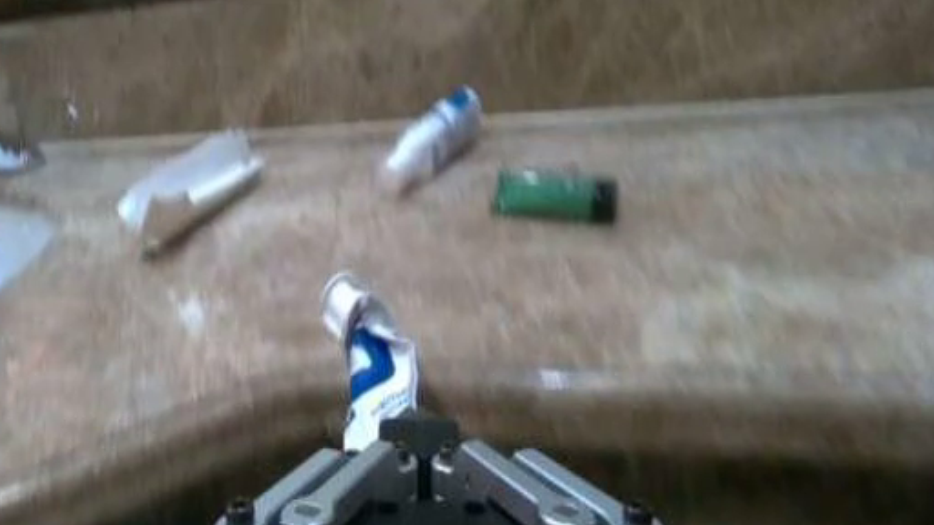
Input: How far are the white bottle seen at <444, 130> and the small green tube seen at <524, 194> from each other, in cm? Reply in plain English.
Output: ~11.7 cm
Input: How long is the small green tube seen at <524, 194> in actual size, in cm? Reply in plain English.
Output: around 9.4 cm
